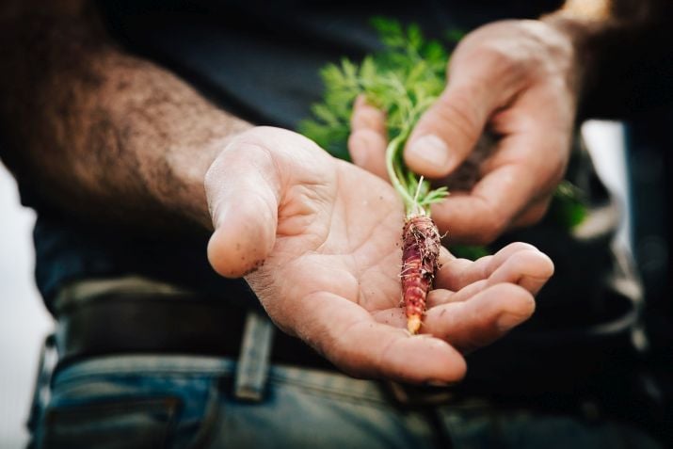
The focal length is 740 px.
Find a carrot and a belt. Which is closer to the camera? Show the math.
Carrot: pixel (418, 265), depth ≈ 33.0 cm
Belt: pixel (165, 329), depth ≈ 43.3 cm
Depths: 33.0 < 43.3
Answer: carrot
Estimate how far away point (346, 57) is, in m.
0.486
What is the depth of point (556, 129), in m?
0.414
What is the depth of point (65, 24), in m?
0.483
